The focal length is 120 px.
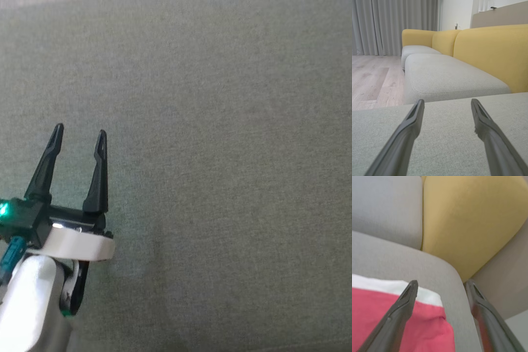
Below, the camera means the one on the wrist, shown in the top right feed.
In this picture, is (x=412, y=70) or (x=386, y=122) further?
(x=412, y=70)

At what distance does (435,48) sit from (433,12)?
4.954 feet

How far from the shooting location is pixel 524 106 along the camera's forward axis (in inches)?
13.53

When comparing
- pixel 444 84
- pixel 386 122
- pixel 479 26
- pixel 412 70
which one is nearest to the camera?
pixel 386 122

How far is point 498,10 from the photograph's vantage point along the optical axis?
3.888 ft

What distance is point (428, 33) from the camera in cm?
255.7

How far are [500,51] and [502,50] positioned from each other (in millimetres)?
13

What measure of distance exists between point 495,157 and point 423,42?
2.745 meters

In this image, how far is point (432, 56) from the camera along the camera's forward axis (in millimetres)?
1195

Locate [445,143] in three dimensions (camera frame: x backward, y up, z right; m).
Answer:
(-0.203, -0.096, 0.010)

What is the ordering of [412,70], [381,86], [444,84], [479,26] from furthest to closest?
[479,26] > [381,86] > [412,70] > [444,84]

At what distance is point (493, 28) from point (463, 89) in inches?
25.79

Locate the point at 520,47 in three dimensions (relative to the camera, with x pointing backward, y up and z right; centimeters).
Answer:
(-64.0, 22.5, 44.6)

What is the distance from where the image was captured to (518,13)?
0.964 meters

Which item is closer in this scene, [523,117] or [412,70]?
[523,117]

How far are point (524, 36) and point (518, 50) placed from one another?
0.077m

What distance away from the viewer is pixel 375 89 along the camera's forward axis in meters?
1.280

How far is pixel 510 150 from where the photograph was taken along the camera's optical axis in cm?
5.7

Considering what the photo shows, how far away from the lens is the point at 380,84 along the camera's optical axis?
1.410 metres

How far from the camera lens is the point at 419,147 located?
0.637ft

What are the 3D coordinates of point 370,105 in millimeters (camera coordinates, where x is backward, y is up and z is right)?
(-979, -146, -563)

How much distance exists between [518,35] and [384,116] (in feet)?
2.574
